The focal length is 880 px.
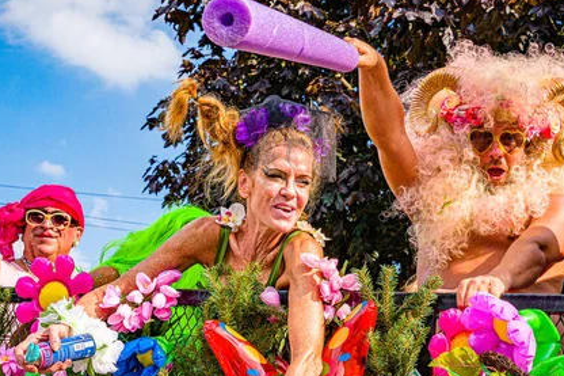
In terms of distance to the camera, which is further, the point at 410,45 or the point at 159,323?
the point at 410,45

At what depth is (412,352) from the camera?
2185mm

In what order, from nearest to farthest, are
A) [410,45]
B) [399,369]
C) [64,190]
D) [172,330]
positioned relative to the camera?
[399,369], [172,330], [64,190], [410,45]

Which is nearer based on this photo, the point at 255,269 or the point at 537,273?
the point at 255,269

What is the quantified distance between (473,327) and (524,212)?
122cm

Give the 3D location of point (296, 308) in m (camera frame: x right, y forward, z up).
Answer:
(0.04, 2.30, -0.32)

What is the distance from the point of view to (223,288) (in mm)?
2400

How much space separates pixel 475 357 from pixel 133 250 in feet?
6.89

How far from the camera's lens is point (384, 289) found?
2.28 meters

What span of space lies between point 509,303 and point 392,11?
13.1 ft

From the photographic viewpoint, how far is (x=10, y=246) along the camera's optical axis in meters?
3.95

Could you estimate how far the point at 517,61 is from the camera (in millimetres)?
3519

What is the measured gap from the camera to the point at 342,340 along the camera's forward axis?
7.36 ft

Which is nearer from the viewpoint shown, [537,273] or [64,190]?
[537,273]

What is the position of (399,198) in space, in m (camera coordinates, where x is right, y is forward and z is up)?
(0.47, 3.55, -0.04)

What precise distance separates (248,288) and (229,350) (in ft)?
0.67

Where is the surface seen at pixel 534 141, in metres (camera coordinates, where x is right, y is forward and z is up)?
(0.95, 3.34, 0.17)

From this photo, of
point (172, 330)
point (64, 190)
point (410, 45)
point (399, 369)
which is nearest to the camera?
point (399, 369)

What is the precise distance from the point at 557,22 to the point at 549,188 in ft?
10.2

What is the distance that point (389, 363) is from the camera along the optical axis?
2.21 m

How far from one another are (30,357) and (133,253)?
59.6 inches

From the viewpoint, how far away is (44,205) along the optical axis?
12.5ft

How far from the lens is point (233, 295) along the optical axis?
240cm
